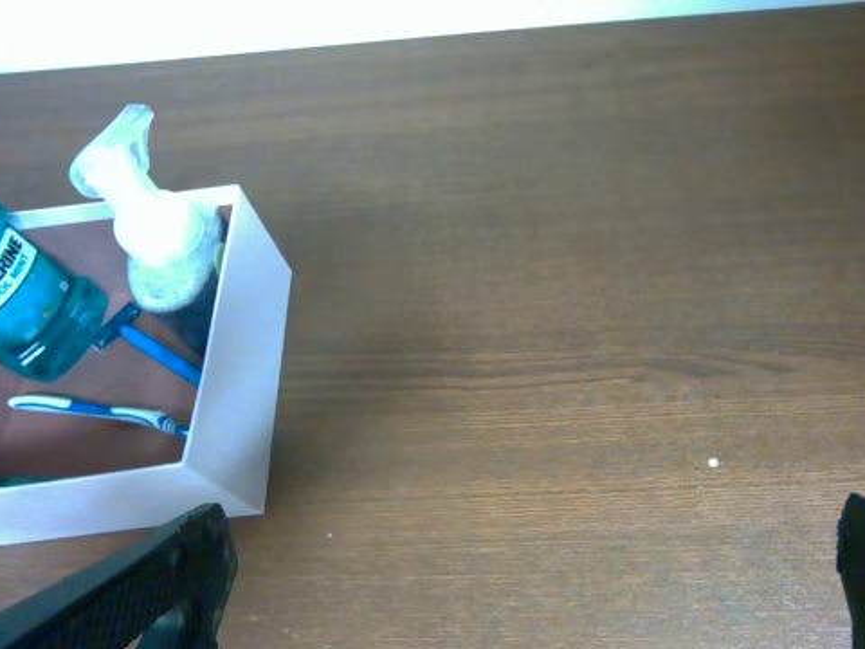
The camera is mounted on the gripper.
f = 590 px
lateral correction for the teal mouthwash bottle at 27,309:
left
fingers to the teal mouthwash bottle at 27,309 forward along the tool axis:
0.276 meters
